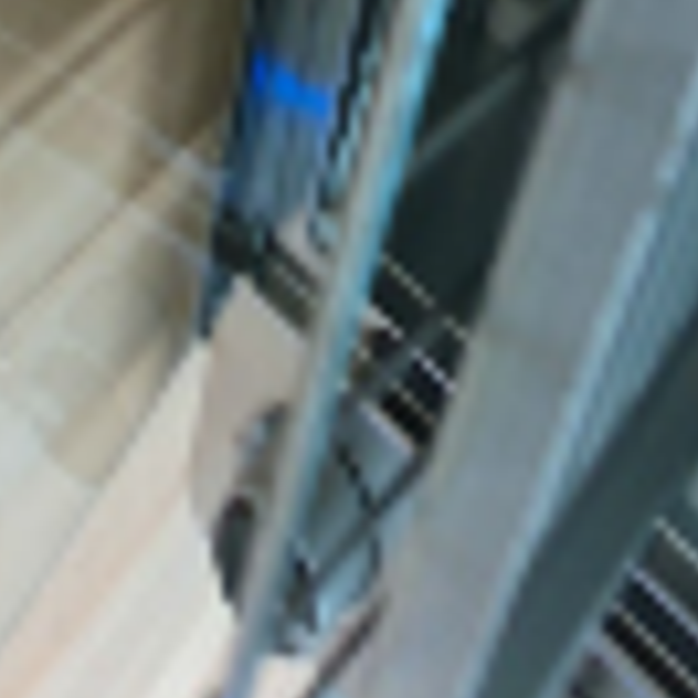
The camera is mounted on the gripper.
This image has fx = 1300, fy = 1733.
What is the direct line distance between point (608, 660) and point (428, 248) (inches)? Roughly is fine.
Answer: approx 3 inches
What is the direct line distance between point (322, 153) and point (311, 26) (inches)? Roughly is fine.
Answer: approx 1 inch
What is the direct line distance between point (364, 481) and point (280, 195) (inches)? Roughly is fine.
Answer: approx 2 inches
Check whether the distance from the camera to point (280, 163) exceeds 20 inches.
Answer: nope
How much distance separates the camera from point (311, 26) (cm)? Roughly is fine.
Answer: Approximately 27 centimetres.
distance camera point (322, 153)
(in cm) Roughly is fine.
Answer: The camera is 28 centimetres from point (322, 153).
